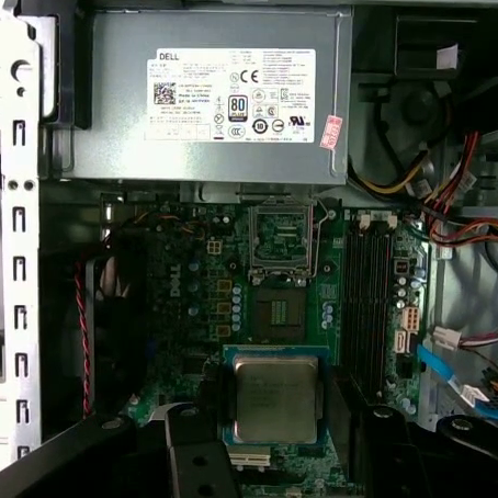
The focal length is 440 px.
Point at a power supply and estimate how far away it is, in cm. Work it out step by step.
Location: (207, 93)
Opposite edges: (92, 89), (348, 97)
Apparent span = √((348 - 92)² + (97 - 89)²) = 256 px
Actual span ≈ 11.9 cm
Depth = focal length × actual span / apparent span = 440 × 11.9 / 256 = 20.5 cm
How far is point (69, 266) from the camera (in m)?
0.214
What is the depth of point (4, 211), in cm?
19.1
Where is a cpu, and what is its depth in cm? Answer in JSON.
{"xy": [274, 396], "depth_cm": 15.4}
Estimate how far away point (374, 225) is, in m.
0.338
